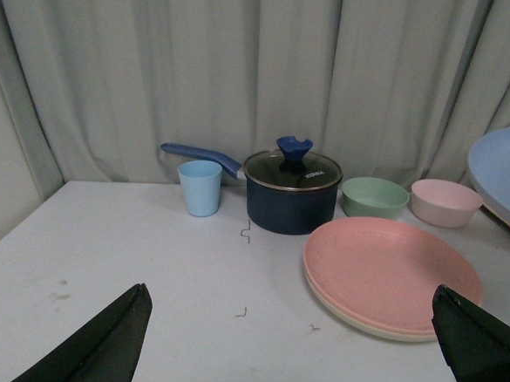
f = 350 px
How far in front of the tool tip does the pink plate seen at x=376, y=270 sit along the tool axis, ignoring sideways offset?
Answer:
About 31.0 centimetres along the axis.
what's the side-to-side gap from the fingers to the pink plate
Answer:
Estimate: 16.8 centimetres to the right.
